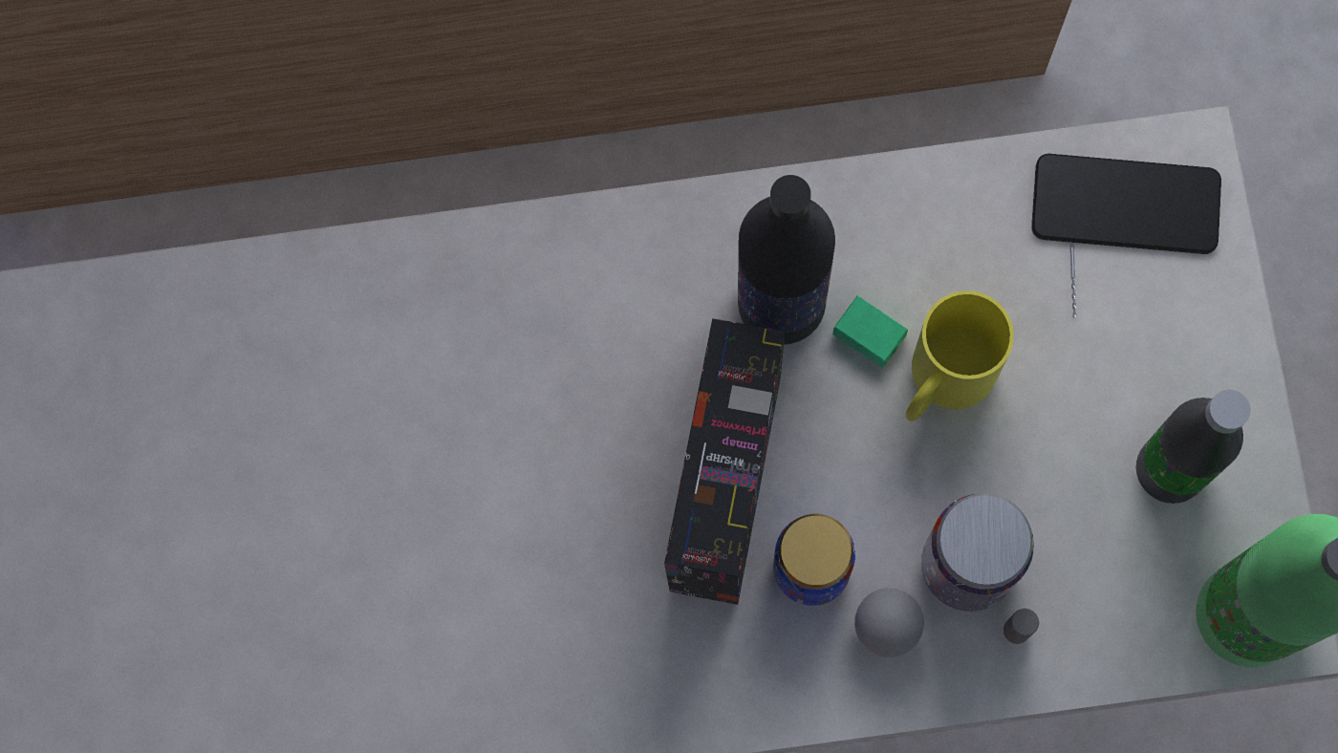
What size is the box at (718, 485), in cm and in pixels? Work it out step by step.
True size ≈ 23.0 cm
Edge pixels: (698, 596), (749, 325)
Size in pixels = √((749 − 698)² + (596 − 325)²) = 276 px
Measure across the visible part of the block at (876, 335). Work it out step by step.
True size ≈ 5.3 cm
Edge pixels: (844, 314), (896, 349)
Size in pixels = √((896 − 844)² + (349 − 314)²) = 63 px
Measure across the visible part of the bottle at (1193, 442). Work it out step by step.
True size ≈ 5.7 cm
Edge pixels: (1169, 417), (1221, 470)
Size in pixels = √((1221 − 1169)² + (470 − 417)²) = 74 px
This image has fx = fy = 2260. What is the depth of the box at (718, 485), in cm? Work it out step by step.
Depth = focal length × true size ÷ size in pixels = 2260 × 23.0 ÷ 276 = 188.3 cm
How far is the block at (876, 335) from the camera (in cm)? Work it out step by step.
Depth = focal length × true size ÷ size in pixels = 2260 × 5.3 ÷ 63 = 190.1 cm
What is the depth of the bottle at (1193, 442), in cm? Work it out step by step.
Depth = focal length × true size ÷ size in pixels = 2260 × 5.7 ÷ 74 = 174.1 cm
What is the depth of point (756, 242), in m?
1.741
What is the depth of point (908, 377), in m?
1.931
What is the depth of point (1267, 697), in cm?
269.0
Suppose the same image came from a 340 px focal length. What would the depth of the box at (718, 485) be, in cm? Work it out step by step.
Depth = focal length × true size ÷ size in pixels = 340 × 23.0 ÷ 276 = 28.3 cm
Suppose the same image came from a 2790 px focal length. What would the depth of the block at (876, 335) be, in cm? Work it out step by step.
Depth = focal length × true size ÷ size in pixels = 2790 × 5.3 ÷ 63 = 234.7 cm
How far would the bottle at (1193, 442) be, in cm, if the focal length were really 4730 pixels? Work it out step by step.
Depth = focal length × true size ÷ size in pixels = 4730 × 5.7 ÷ 74 = 364.3 cm
